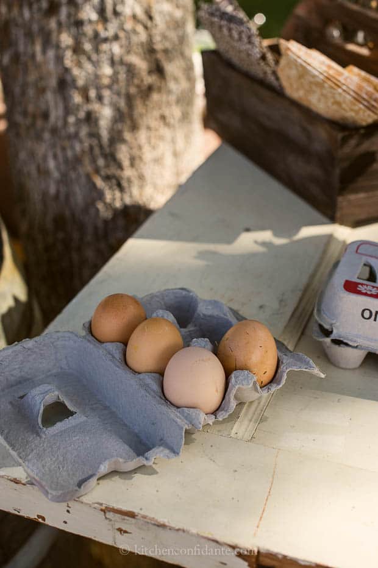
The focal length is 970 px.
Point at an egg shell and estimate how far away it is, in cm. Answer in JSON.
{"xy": [194, 379], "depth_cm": 66.5}
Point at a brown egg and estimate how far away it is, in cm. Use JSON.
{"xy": [249, 350], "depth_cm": 68.5}
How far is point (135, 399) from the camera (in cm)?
69.1
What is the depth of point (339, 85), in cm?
88.0
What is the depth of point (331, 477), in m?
0.664
